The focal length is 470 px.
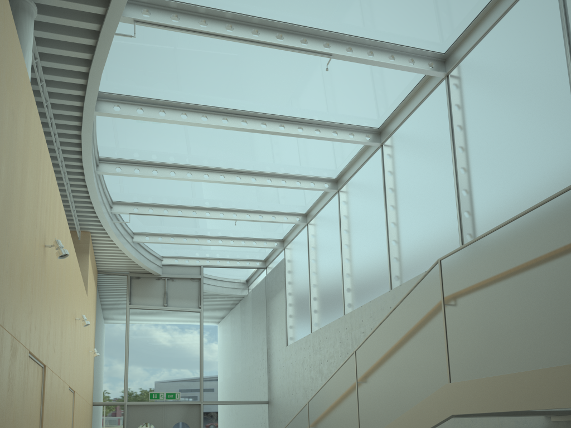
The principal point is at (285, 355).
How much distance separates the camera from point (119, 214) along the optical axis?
1028 centimetres

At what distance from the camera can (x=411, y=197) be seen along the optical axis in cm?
704

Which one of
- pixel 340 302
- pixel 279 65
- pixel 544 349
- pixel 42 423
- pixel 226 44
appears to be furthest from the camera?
pixel 340 302

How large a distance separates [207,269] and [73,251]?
6777mm

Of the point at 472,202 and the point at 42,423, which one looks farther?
the point at 472,202

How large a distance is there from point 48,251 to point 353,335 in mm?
5345

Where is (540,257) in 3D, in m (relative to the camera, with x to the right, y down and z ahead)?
(1.56, -0.60, 2.89)

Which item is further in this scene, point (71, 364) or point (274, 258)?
point (274, 258)

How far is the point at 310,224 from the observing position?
35.9ft

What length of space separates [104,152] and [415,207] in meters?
5.12

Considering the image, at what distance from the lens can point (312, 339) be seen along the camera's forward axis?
10.5m

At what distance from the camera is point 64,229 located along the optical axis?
601 centimetres

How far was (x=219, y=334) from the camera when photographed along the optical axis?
13.5 meters

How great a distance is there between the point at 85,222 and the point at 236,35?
5.44 metres

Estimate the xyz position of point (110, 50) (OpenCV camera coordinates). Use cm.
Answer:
(-209, -365, 567)

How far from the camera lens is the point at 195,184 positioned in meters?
9.22

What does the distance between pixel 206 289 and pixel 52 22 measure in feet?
29.8

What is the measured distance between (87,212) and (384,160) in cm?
556

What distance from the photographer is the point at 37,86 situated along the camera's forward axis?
5.49 meters

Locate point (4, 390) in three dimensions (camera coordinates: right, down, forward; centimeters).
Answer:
(-190, 23, 321)

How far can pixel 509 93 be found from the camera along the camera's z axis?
17.2 feet

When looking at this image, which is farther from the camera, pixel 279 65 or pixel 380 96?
pixel 380 96

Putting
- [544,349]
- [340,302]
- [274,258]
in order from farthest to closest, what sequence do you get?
[274,258], [340,302], [544,349]
